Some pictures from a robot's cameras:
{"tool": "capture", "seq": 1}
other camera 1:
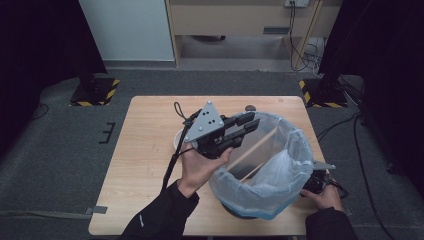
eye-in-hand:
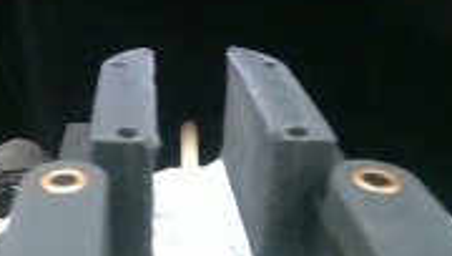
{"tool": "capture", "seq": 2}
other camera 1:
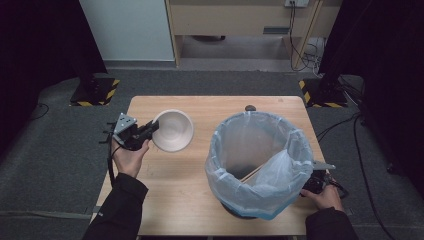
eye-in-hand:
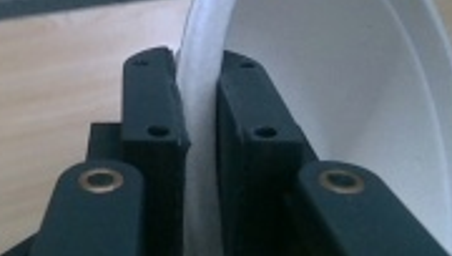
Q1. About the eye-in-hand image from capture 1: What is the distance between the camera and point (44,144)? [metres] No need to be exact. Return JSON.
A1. {"value_m": 1.6}

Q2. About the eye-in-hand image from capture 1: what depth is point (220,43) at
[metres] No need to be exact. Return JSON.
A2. {"value_m": 1.2}

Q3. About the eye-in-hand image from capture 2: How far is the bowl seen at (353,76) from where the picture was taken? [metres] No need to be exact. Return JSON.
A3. {"value_m": 0.2}

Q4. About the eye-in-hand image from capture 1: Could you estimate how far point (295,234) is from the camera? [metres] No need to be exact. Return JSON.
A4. {"value_m": 0.1}

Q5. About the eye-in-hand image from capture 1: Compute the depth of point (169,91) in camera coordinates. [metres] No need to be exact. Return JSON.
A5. {"value_m": 1.4}

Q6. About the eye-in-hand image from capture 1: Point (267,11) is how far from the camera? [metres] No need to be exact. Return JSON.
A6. {"value_m": 1.2}

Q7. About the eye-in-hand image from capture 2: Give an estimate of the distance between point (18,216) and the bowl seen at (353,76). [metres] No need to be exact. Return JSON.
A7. {"value_m": 0.2}

